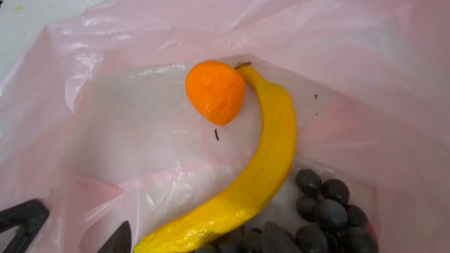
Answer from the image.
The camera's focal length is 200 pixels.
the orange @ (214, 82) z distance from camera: 15 centimeters
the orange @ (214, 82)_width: 5 centimeters
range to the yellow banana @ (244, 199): 15 centimeters
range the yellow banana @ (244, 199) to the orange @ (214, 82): 8 centimeters
